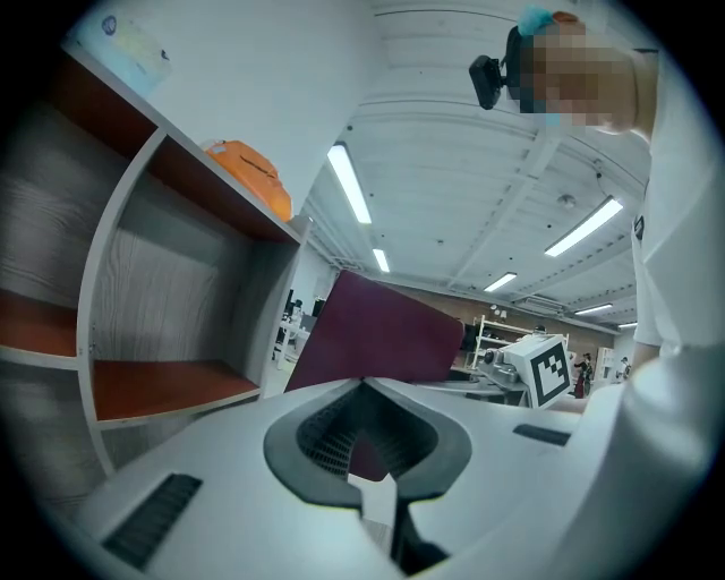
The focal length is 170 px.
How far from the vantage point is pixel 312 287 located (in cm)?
499.4

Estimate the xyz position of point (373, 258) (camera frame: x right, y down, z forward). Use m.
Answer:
(0.266, -0.902, 4.711)

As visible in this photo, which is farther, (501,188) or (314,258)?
(314,258)

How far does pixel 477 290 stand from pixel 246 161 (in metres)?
5.525

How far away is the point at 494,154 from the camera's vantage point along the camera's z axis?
3.894ft

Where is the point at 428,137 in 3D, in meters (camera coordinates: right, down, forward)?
(0.645, -1.525, 1.293)

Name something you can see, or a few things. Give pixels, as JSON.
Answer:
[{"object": "maroon cover", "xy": [381, 334]}]

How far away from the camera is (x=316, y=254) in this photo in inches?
191.77

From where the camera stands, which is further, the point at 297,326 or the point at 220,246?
the point at 297,326

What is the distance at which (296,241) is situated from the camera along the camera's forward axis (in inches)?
11.21

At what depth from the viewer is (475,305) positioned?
4.549 meters

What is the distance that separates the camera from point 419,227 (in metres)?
2.848

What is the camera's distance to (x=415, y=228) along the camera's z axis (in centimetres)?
292.1

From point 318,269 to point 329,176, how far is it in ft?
10.559

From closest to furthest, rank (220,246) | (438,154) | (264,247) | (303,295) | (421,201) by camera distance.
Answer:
(220,246)
(264,247)
(438,154)
(421,201)
(303,295)

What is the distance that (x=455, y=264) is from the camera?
12.344ft

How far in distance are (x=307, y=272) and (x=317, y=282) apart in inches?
22.57

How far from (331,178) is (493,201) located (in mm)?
2243
